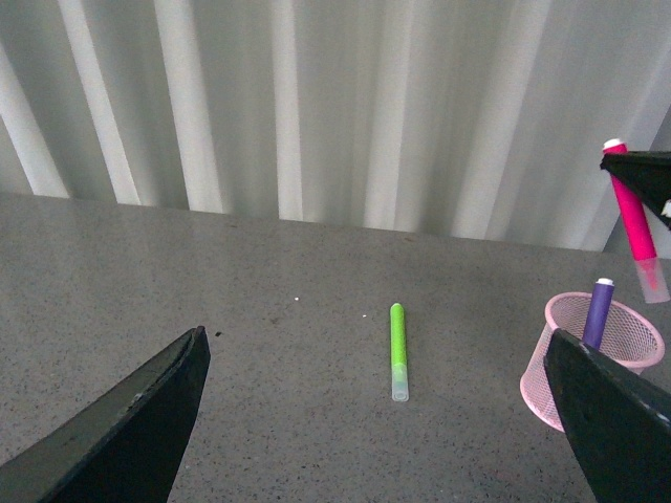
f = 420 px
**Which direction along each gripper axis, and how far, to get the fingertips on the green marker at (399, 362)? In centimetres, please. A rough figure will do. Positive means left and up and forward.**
(-6, -24, 24)

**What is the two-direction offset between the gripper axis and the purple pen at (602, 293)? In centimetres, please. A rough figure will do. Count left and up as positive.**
(-23, -14)

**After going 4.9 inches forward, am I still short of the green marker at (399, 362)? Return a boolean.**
true

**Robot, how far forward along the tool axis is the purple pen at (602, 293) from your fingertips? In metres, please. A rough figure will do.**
0.22

